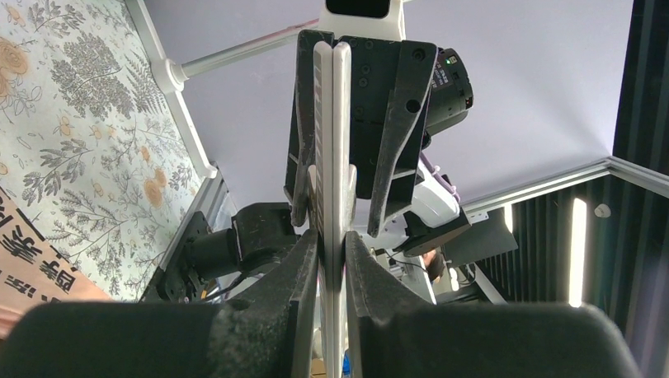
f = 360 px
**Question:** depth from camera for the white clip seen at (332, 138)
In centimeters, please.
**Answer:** Roughly 11 cm.

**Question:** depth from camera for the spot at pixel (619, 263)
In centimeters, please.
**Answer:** Roughly 267 cm.

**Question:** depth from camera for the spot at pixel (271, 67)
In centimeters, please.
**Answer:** Roughly 71 cm.

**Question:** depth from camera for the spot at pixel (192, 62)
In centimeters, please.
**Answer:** Roughly 59 cm.

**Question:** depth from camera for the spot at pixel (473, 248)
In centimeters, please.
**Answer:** Roughly 105 cm.

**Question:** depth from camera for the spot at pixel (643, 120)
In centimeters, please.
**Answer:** Roughly 209 cm.

